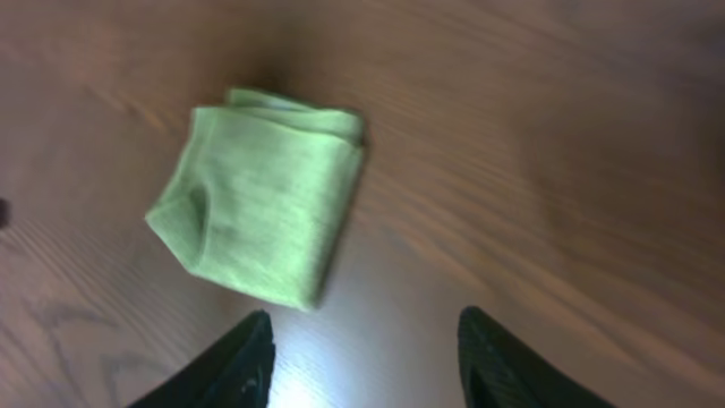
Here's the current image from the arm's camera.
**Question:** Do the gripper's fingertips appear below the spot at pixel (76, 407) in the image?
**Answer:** No.

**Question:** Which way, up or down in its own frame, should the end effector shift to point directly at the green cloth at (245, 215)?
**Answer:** Down.

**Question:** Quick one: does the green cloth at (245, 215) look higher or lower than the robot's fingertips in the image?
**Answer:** Higher.

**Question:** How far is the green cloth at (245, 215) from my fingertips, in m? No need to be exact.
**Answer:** ~0.24 m.

